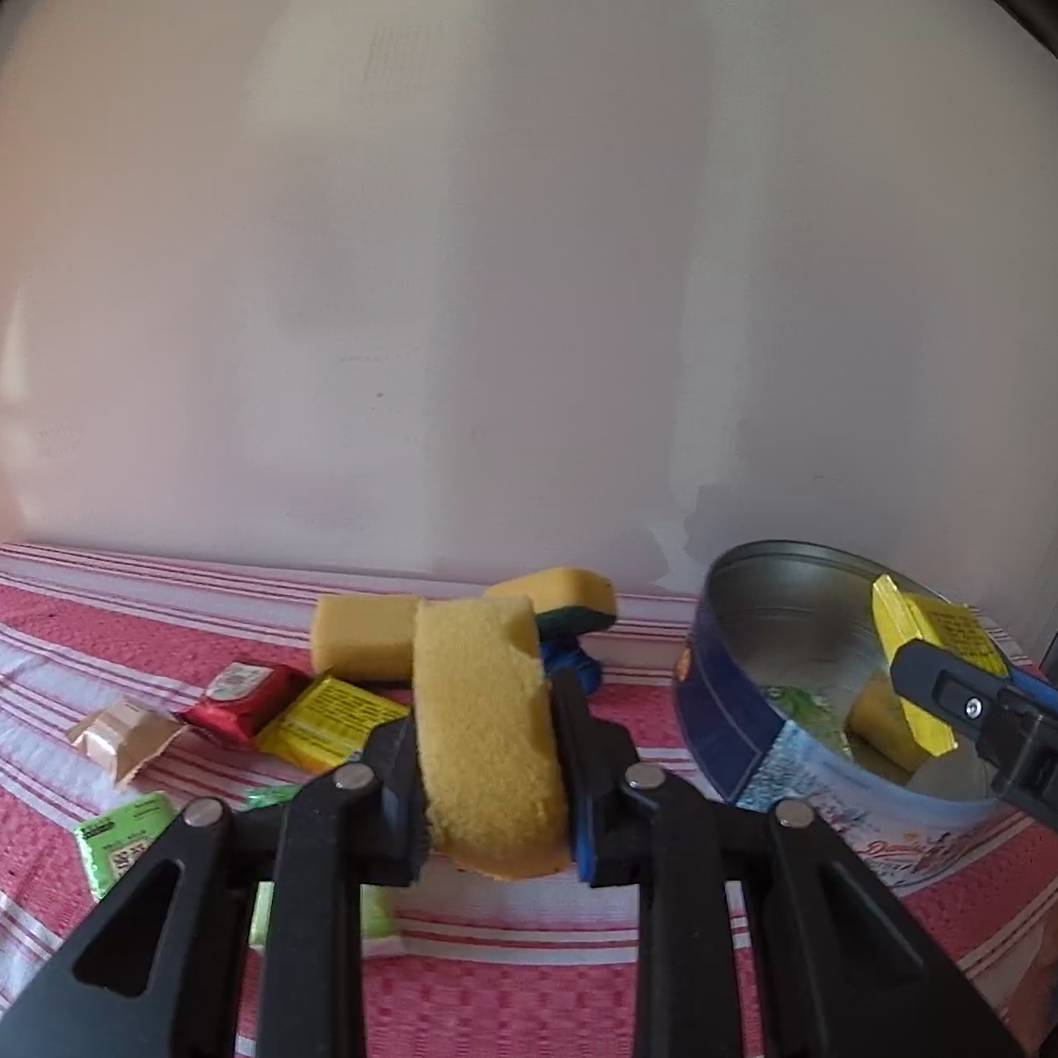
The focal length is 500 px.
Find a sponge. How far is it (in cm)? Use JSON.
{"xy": [487, 747], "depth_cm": 7.7}
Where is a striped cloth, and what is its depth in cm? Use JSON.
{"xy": [559, 982], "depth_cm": 13.0}
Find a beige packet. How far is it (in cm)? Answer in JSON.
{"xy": [125, 736], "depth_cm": 17.3}
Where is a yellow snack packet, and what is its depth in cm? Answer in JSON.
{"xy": [329, 725], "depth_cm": 21.2}
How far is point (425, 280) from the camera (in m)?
0.282
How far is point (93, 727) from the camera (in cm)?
17.9
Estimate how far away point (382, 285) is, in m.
0.283
